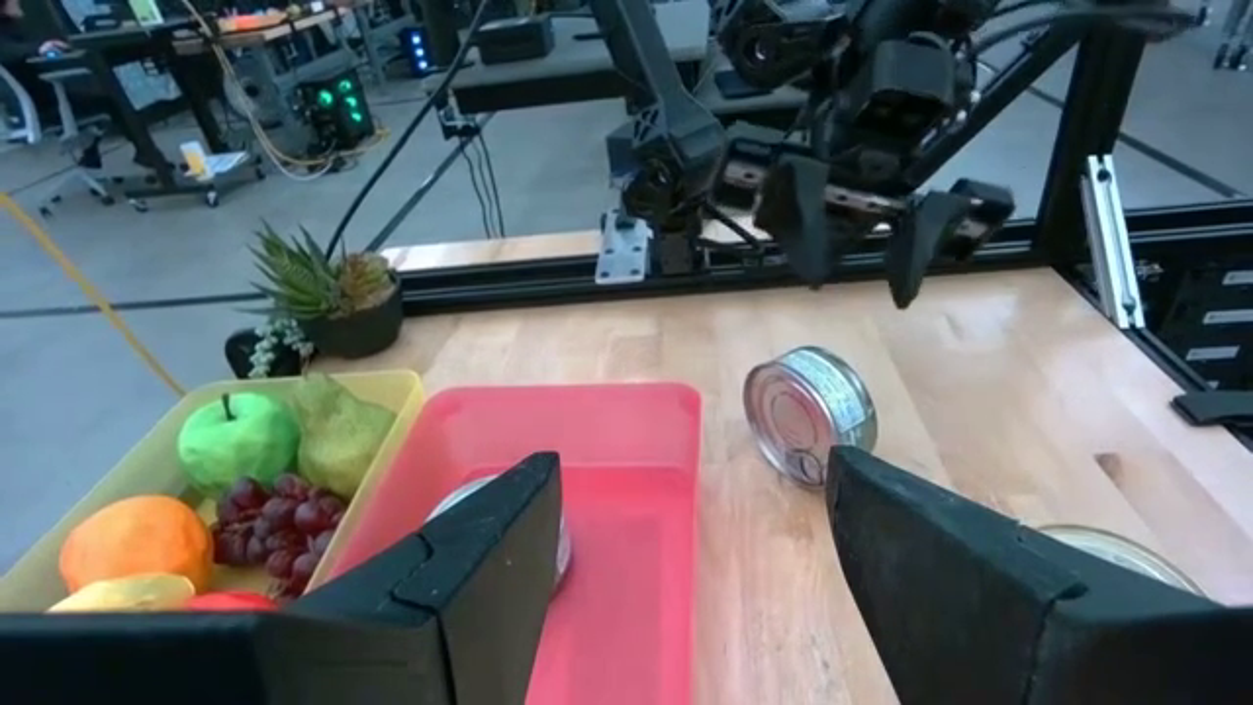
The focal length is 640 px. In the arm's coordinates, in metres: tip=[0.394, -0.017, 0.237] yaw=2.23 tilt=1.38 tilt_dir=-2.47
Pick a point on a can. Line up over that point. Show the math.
Can: pixel (807, 398)
Spot straight below the gripper: below the image
Offset right in the image ≈ 0.078 m
Offset up in the image ≈ 0.223 m
Image right, in the arm's axes = (cos(yaw), sin(yaw)) = (cos(2.23), sin(2.23)) = (-0.612, 0.790)
Image up, in the arm's axes = (-sin(yaw), cos(yaw)) = (-0.790, -0.612)
Move = offset right · image right + offset up · image up = 0.078 · (-0.612, 0.790) + 0.223 · (-0.790, -0.612) = (-0.224, -0.075) m
New position = tip + move = (0.394, -0.017) + (-0.224, -0.075) = (0.170, -0.092) m
Distance to move = √((-0.224)² + (-0.075)²) = 0.236 m
Already lined up (within 0.02 m)? 0.236 ≥ 0.02, so no
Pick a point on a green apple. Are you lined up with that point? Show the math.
Green apple: pixel (241, 431)
Spot straight below the gripper: below the image
Offset right in the image ≈ -0.290 m
Offset up in the image ≈ 0.253 m
Image right, in the arm's axes = (cos(yaw), sin(yaw)) = (cos(2.23), sin(2.23)) = (-0.612, 0.790)
Image up, in the arm's axes = (-sin(yaw), cos(yaw)) = (-0.790, -0.612)
Move = offset right · image right + offset up · image up = -0.290 · (-0.612, 0.790) + 0.253 · (-0.790, -0.612) = (-0.022, -0.384) m
New position = tip + move = (0.394, -0.017) + (-0.022, -0.384) = (0.372, -0.401) m
Distance to move = √((-0.022)² + (-0.384)²) = 0.385 m
Lined up (within 0.02 m)? 0.385 ≥ 0.02, so no
